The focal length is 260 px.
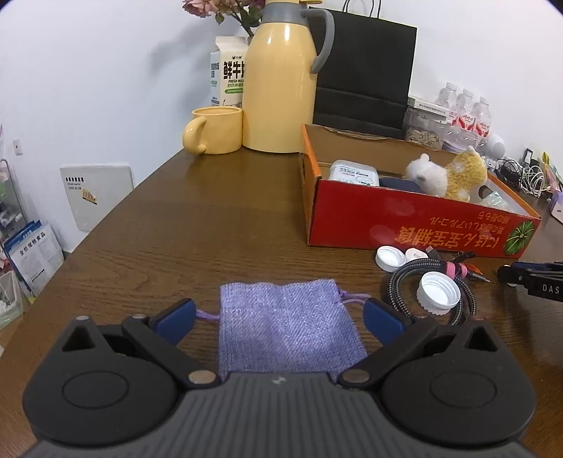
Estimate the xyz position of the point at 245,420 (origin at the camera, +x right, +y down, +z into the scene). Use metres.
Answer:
(-0.007, 0.038, 0.044)

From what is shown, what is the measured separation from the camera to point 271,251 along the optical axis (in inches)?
9.69

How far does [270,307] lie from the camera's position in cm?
18.0

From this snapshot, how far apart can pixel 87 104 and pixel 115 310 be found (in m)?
0.908

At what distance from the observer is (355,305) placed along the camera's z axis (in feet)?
0.652

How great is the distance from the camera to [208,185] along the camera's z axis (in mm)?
351

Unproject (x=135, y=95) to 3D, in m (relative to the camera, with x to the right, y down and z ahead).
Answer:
(-0.457, -0.442, 0.651)

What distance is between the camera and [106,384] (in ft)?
0.154

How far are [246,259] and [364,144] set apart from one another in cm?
29.9

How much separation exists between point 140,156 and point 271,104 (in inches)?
22.90

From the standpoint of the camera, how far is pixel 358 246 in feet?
0.827

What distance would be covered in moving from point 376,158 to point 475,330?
15.66 inches

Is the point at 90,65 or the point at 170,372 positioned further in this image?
the point at 90,65

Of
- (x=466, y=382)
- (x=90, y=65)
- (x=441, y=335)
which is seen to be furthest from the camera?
(x=90, y=65)

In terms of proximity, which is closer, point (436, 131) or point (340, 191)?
point (340, 191)

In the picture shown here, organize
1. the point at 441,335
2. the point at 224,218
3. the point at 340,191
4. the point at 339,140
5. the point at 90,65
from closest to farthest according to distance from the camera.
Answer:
1. the point at 441,335
2. the point at 340,191
3. the point at 224,218
4. the point at 339,140
5. the point at 90,65

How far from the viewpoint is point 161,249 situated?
0.775 ft

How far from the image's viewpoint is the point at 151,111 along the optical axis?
68.2cm

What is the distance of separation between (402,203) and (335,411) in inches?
8.15

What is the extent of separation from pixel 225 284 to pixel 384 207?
15.0 cm

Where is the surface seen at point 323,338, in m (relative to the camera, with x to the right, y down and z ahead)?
(0.029, 0.069, 0.165)

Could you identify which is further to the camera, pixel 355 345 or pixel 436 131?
pixel 436 131

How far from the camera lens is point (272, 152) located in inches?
18.40
